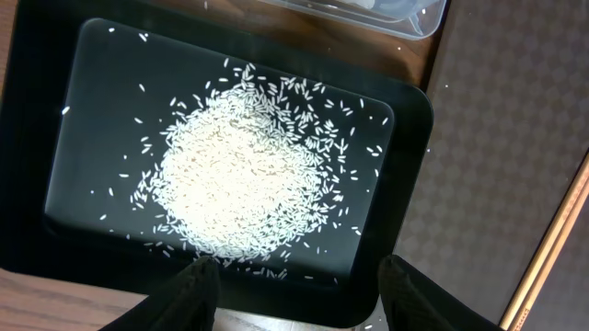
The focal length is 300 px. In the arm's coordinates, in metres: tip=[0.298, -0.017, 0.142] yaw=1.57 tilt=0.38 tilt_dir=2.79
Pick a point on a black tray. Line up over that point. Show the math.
Black tray: pixel (97, 262)
Where the gripper would land: (270, 189)
Offset right in the picture ≈ -0.127 m
Offset up in the picture ≈ -0.050 m
Picture right, in the arm's axes = (cos(yaw), sin(yaw)) = (cos(1.57), sin(1.57)) = (0.001, 1.000)
Picture up, in the arm's axes = (-sin(yaw), cos(yaw)) = (-1.000, 0.001)
Move = offset right × picture right + offset up × picture up = -0.127 × (0.001, 1.000) + (-0.050) × (-1.000, 0.001) = (0.050, -0.127) m
Target = tip + move = (0.298, -0.017) + (0.050, -0.127) = (0.348, -0.144) m
Distance to move = √(0.050² + (-0.127)²) = 0.136 m
Lined up before moving (within 0.02 m)? 0.136 ≥ 0.02, so no
